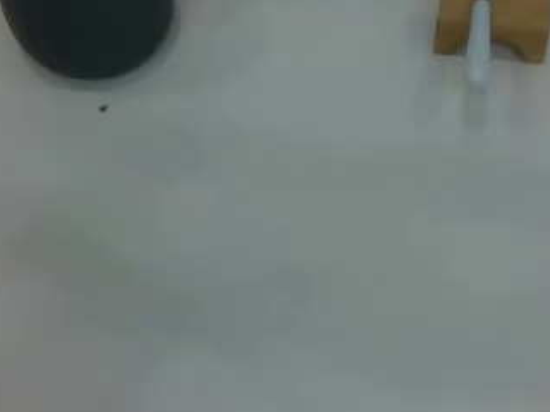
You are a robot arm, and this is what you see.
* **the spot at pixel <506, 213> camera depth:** 52.8cm
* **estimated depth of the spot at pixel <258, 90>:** 57.8cm
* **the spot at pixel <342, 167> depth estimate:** 54.9cm
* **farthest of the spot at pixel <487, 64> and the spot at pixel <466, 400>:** the spot at pixel <487, 64>
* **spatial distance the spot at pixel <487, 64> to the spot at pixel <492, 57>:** 3.0cm
